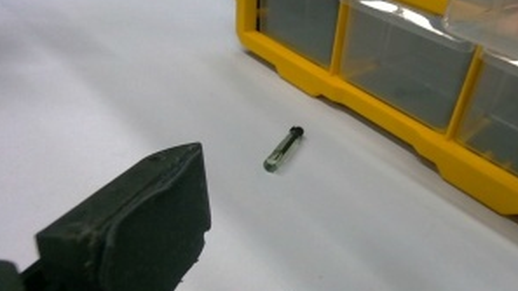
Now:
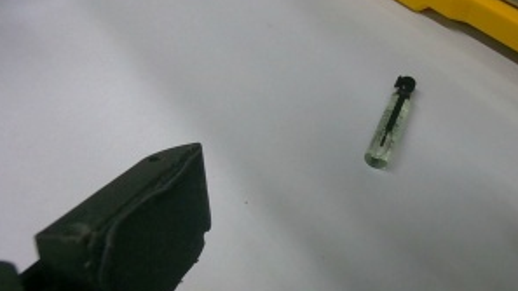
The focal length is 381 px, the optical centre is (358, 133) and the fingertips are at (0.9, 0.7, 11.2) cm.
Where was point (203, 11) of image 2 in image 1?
[164, 83]
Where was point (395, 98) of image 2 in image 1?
[290, 136]
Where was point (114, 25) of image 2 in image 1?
[96, 84]
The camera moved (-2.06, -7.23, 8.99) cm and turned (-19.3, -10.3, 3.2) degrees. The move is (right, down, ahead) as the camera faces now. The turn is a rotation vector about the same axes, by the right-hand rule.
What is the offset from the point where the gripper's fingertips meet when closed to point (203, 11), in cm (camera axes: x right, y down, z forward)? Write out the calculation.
Same point in image 1: (164, 83)
Lens distortion: small
With the camera's turn undone = (164, 83) rotated by (19.3, 10.3, -3.2) degrees = (224, -40)
Disparity in y = -40 - 11 = -51 px
Pixels from centre = -40 - 133 = -173 px
Depth = (focal length × move down - pixels from centre × move ahead) / disparity = (381 × (-7.23) - (-173) × 8.99) / (-51) = (-2754.63 - (-1555.27)) / (-51) = -1199.36 / (-51) = 23.5 cm
Right of the camera ≈ -9.7 cm
Down from the camera ≈ -7.7 cm
Offset = (right, down, depth) - fingertips = (-9.7, -7.7, 23.5) - (0.9, 0.7, 11.2) = (-10.6, -8.4, 12.3) cm
Between the fingers? no
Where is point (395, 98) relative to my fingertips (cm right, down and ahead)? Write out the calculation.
Same point in image 1: (290, 136)
Lens distortion: small
With the camera's turn undone = (290, 136) rotated by (19.3, 10.3, -3.2) degrees = (355, 6)
Disparity in y = 6 - 98 = -92 px
Pixels from centre = 6 - 133 = -127 px
Depth = (focal length × move down - pixels from centre × move ahead) / disparity = (381 × (-7.23) - (-127) × 8.99) / (-92) = (-2754.63 - (-1141.73)) / (-92) = -1612.9 / (-92) = 17.5 cm
Right of the camera = (x - centre x) × depth / focal length = (395 - 358) × 17.5 / 381 = 1.7 cm
Down from the camera = (y - centre y) × depth / focal length = (98 - 133) × 17.5 / 381 = -1.6 cm
Offset = (right, down, depth) - fingertips = (1.7, -1.6, 17.5) - (0.9, 0.7, 11.2) = (0.8, -2.3, 6.3) cm
Between the fingers? no
